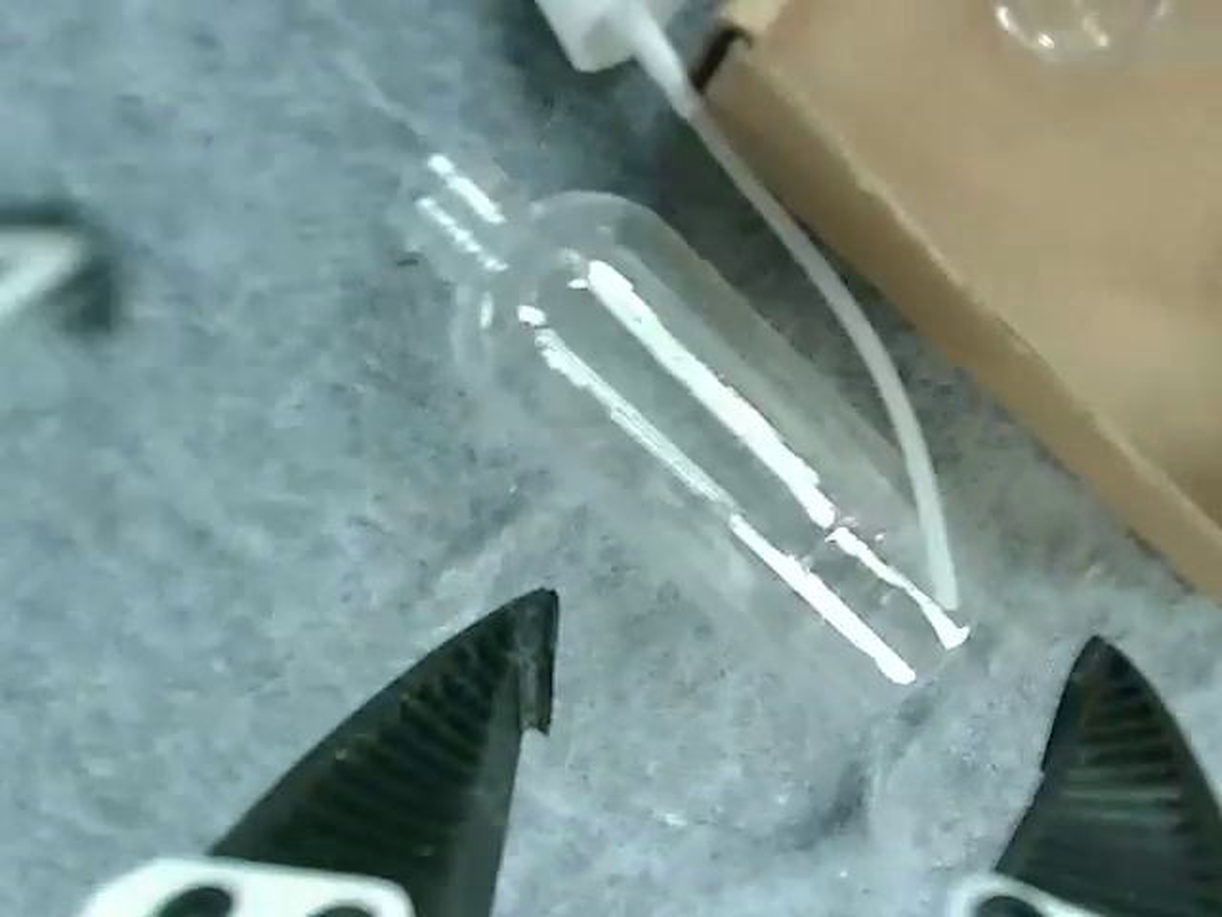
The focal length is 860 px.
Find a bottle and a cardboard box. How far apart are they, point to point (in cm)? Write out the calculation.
Bottle: at (732, 467), depth ≈ 16.5 cm
Cardboard box: at (1024, 201), depth ≈ 16.2 cm
Offset in the image plane ≈ 7.4 cm
Depth offset = 16.5 - 16.2 = 0.3 cm
Total distance = √(offset in the image plane² + depth offset²) = √(7.4² + 0.3²) = 7.4 cm
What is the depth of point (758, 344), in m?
0.162
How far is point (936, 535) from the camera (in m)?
0.170
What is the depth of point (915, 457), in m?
0.168
